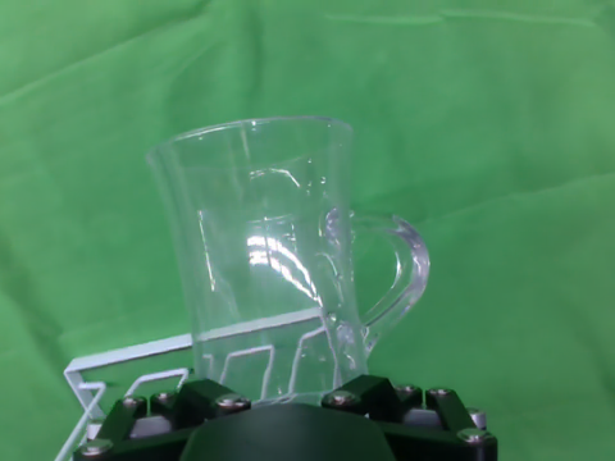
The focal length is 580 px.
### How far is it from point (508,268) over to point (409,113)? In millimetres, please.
129 mm

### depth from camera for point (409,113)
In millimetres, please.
358 mm

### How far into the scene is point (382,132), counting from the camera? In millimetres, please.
366 mm

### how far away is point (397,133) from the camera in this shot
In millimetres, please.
365 mm

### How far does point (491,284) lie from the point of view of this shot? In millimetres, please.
406 mm

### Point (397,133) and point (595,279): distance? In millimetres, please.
166 mm

